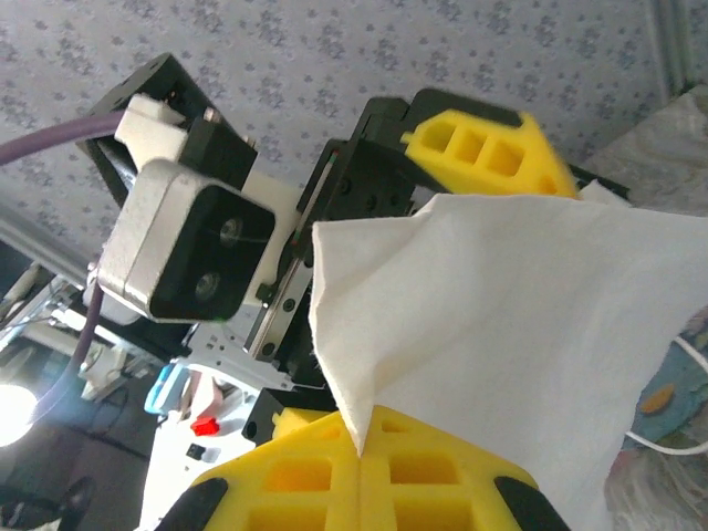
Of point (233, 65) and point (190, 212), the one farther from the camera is point (233, 65).
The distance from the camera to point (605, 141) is 83 cm.
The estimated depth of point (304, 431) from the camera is 8 cm.
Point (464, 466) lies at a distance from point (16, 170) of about 79 cm.
